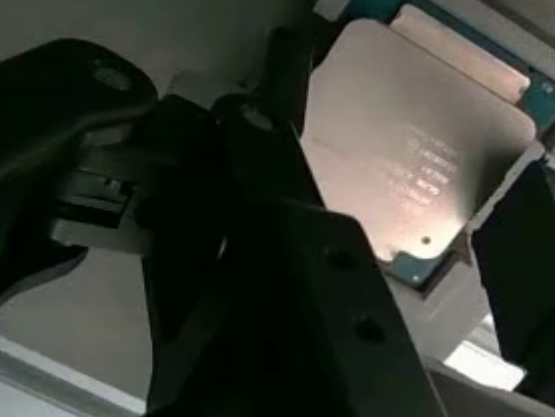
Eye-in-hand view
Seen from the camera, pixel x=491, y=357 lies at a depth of 20.3 centimetres.
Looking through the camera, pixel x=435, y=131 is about 14.8 centimetres away.
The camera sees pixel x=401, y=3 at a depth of 13.9 centimetres.
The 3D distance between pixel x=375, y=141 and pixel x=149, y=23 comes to 5.1 centimetres.
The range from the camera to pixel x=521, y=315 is 12.8 centimetres.
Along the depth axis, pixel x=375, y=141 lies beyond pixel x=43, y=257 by 5.0 centimetres.
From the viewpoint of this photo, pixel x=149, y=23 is 15.9 centimetres away.
